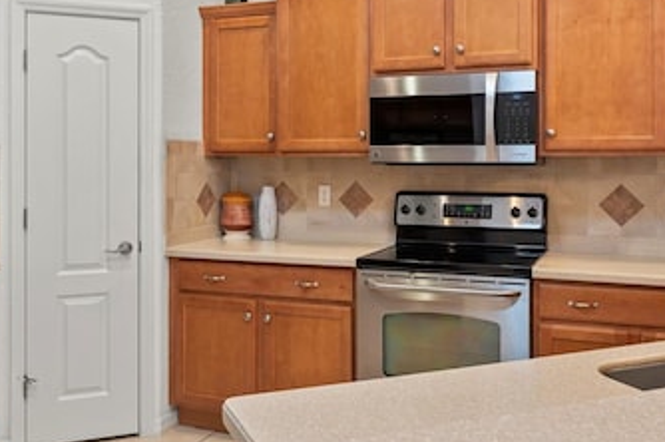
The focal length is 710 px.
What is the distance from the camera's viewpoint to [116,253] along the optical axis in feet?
11.1

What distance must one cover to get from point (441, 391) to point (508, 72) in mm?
2037

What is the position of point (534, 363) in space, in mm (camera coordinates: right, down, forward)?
(401, 280, 1434)

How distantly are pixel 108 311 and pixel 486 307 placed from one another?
175 cm

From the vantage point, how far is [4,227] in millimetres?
3195

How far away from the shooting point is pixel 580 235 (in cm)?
334

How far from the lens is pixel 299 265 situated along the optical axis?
3248 millimetres

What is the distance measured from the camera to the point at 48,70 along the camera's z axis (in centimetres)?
322

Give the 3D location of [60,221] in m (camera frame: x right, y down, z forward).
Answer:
(-1.24, 0.00, 3.28)

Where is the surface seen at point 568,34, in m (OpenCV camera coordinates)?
(0.99, -0.78, 2.94)

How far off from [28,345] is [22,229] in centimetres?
52

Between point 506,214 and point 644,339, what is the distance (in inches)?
35.7

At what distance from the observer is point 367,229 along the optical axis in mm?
3743

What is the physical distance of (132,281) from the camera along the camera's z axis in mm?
3435

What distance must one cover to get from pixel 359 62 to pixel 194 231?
4.02ft

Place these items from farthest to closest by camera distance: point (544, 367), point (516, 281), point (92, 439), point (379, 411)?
point (92, 439) → point (516, 281) → point (544, 367) → point (379, 411)

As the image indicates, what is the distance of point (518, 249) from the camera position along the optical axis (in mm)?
3342

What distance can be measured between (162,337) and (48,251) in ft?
2.20

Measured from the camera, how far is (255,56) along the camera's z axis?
361 centimetres

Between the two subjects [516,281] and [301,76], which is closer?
[516,281]

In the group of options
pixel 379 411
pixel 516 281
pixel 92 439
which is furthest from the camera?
pixel 92 439

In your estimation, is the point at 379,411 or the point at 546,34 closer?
the point at 379,411

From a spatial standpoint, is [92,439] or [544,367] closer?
[544,367]
